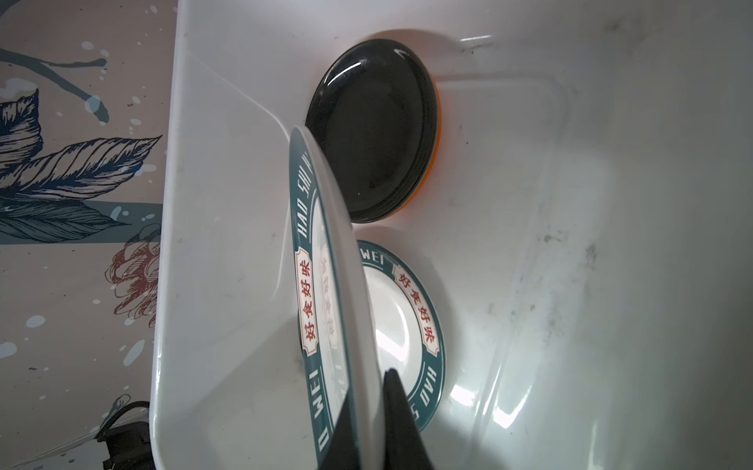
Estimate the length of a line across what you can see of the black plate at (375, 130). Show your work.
True size ≈ 14.4 cm
Opposite edges: (343, 52), (413, 193)
Size in pixels = √((413 − 343)² + (193 − 52)²) = 157 px
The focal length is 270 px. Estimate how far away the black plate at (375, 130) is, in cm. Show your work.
Distance from the camera = focal length × true size / size in pixels = 270 × 14.4 / 157 = 24.8 cm
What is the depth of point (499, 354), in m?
0.20
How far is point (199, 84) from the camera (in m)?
0.21
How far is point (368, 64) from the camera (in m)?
0.23
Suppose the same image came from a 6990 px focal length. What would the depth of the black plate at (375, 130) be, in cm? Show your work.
Distance from the camera = focal length × true size / size in pixels = 6990 × 14.4 / 157 = 641.1 cm
